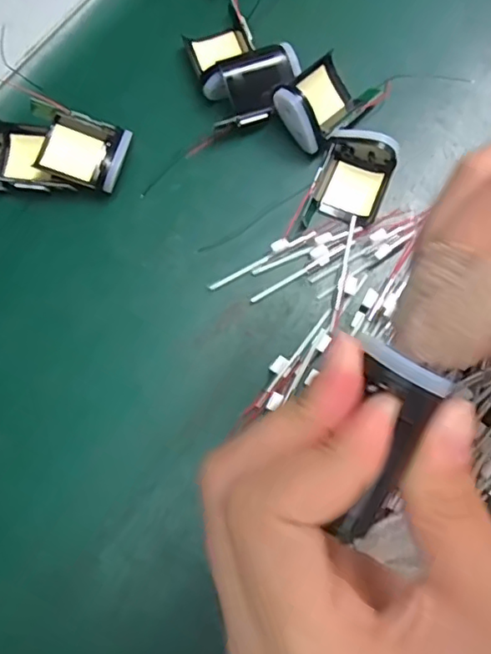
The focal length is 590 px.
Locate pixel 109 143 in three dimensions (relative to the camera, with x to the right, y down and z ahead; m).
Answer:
(-0.070, -0.095, 0.300)

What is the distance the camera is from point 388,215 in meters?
0.295

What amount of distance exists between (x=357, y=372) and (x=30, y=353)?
0.691ft

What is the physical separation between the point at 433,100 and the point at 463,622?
25.8 cm

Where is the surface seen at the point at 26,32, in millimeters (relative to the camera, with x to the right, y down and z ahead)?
(-123, -166, 320)

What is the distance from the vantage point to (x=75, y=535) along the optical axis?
28.6 cm

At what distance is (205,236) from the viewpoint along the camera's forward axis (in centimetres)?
29.9

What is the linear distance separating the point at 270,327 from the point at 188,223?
0.069 m

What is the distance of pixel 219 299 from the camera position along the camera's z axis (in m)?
0.294

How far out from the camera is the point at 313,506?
0.120 metres

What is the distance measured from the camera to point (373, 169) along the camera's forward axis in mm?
296

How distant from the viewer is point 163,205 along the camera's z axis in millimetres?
304

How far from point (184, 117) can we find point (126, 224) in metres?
0.067

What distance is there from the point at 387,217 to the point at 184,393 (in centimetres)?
13.4

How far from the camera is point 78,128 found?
301 millimetres

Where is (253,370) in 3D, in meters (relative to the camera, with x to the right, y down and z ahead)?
(0.004, 0.020, 0.286)

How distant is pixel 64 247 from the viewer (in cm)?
30.0

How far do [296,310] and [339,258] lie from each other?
3.4 centimetres
